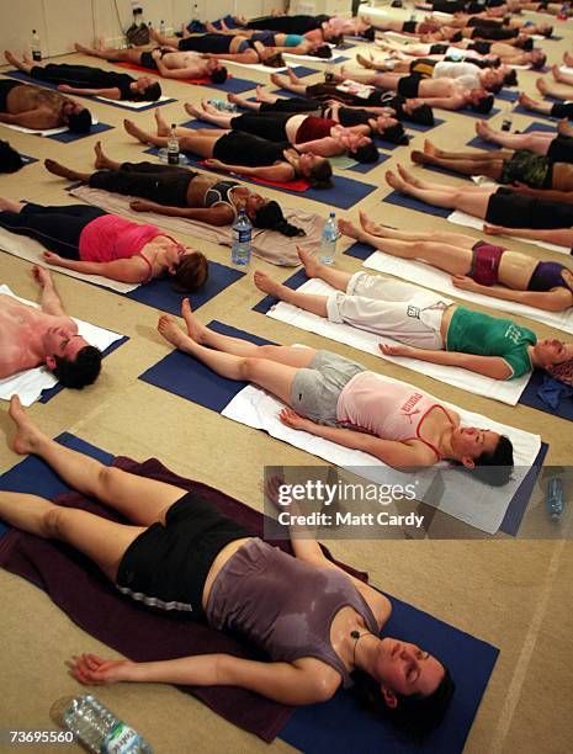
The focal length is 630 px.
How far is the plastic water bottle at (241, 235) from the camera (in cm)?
375.0
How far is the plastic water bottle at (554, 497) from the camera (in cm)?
257.4
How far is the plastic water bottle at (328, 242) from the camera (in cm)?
392.7
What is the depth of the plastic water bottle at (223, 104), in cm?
594.9
